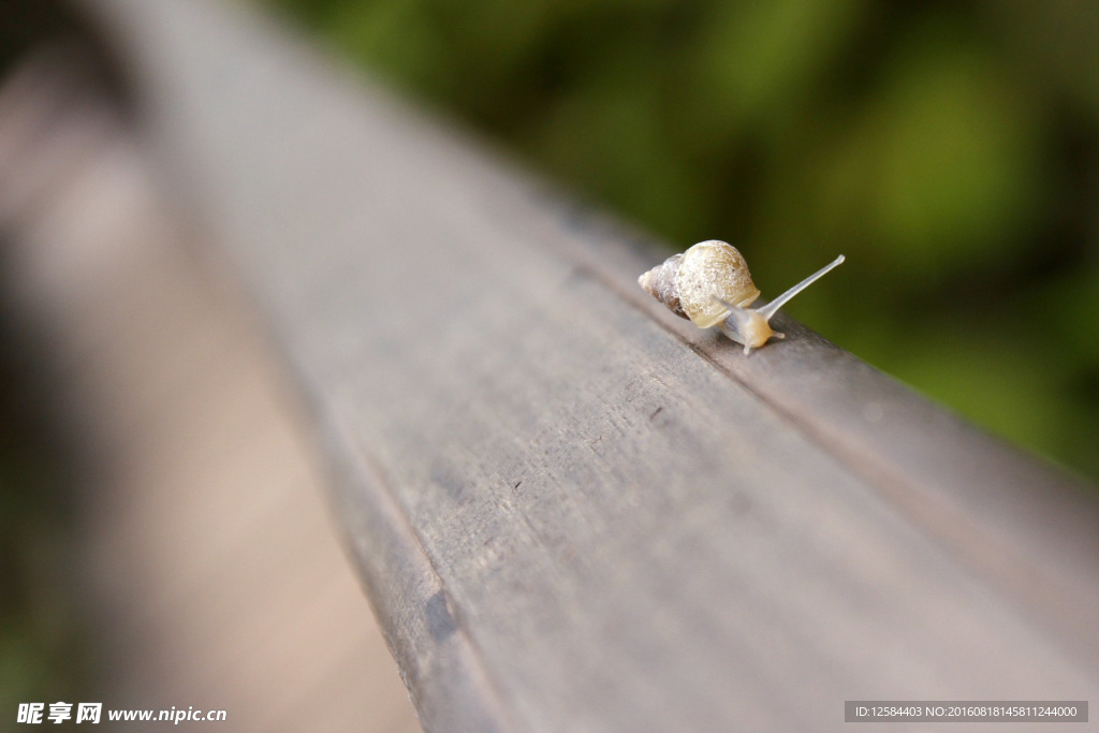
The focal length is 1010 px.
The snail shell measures 0.3 in across.
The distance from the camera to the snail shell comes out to 4.0 in.
